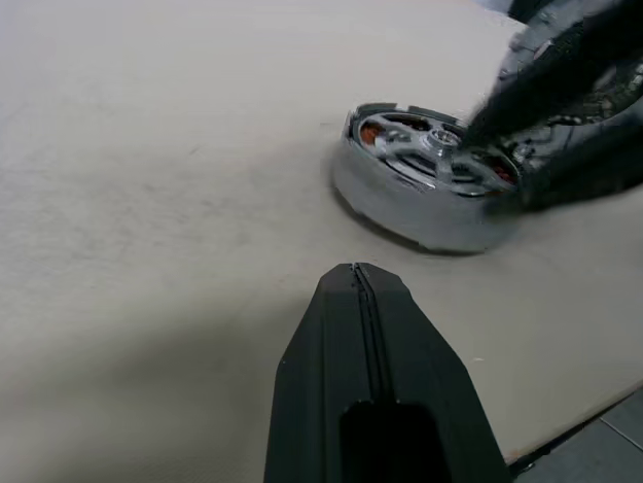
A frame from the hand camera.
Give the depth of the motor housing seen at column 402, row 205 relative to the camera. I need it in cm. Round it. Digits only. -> 17
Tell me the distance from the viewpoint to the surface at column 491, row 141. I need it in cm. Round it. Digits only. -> 15
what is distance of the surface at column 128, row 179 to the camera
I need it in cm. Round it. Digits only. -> 17
